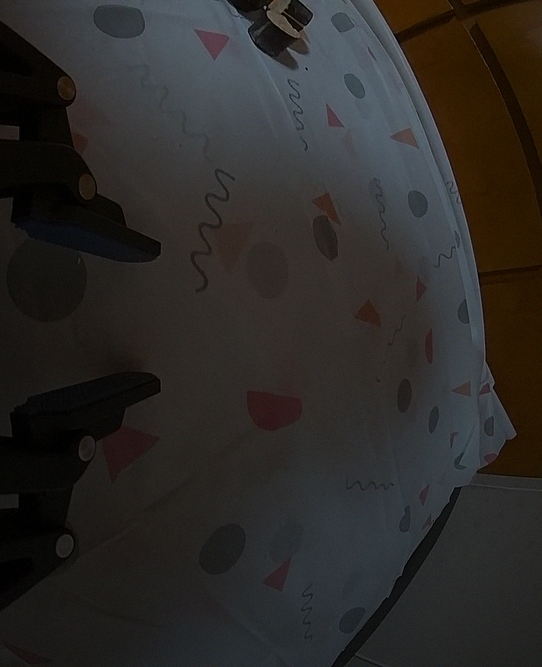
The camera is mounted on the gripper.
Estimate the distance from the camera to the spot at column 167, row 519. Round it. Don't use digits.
thirteen centimetres
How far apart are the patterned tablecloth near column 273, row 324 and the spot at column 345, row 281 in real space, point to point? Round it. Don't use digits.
eight centimetres
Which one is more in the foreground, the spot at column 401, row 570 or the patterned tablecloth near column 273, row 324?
the patterned tablecloth near column 273, row 324
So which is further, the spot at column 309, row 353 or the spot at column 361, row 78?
the spot at column 361, row 78
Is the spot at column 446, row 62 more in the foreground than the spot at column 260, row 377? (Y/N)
N
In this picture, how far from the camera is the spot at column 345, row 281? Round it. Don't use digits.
twenty-three centimetres
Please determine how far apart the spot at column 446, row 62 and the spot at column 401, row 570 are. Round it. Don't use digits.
sixty-six centimetres
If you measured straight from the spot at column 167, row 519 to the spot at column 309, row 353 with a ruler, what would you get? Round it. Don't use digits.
twelve centimetres
